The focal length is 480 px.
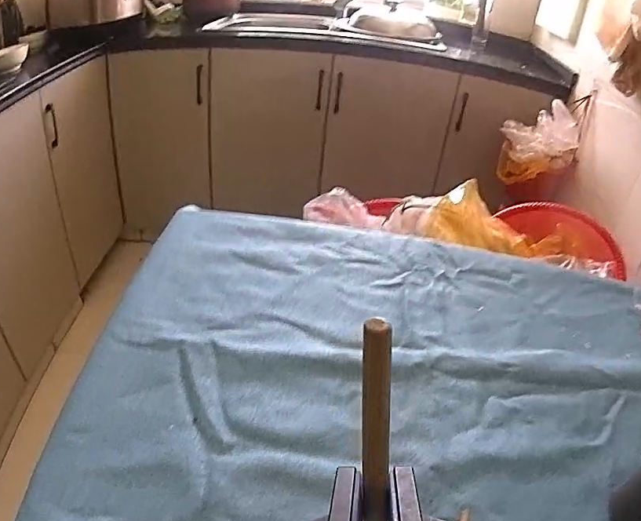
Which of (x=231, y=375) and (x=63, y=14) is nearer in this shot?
(x=231, y=375)

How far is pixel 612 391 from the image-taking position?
1.332 ft

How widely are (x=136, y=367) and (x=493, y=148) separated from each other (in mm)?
1301

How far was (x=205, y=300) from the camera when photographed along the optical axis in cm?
46.5

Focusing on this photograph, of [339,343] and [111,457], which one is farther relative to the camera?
[339,343]

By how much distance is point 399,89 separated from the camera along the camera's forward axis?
1.35 m

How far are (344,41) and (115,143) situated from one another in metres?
0.81

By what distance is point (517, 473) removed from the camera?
33.1 centimetres

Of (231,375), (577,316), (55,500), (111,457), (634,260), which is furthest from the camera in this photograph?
(634,260)

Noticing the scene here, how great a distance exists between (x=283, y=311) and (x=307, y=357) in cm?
6.4

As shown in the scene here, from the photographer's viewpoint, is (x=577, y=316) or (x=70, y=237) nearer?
(x=577, y=316)

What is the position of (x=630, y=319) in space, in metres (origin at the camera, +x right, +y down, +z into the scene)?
(0.383, 0.059, 0.509)

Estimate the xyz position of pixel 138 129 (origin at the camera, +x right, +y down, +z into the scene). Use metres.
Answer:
(-0.603, -0.451, 1.489)

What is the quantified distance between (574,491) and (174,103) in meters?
1.47

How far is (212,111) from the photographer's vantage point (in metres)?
1.44

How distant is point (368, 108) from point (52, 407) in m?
1.23

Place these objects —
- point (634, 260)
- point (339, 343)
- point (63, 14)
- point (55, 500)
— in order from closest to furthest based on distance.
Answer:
point (55, 500)
point (339, 343)
point (634, 260)
point (63, 14)

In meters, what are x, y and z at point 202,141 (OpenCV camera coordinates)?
(-0.384, -0.393, 1.505)

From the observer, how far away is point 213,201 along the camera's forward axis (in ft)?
5.36

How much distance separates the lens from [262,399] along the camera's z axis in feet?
1.23

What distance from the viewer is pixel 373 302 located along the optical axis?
1.582 ft

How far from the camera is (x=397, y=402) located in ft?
1.26

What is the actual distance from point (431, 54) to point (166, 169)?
91.1 centimetres
